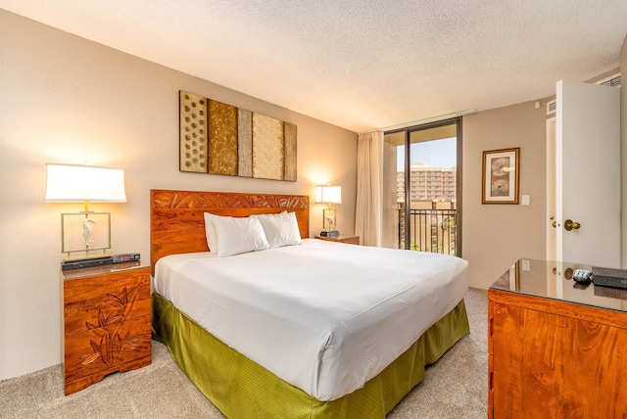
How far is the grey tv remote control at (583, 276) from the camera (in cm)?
117.7
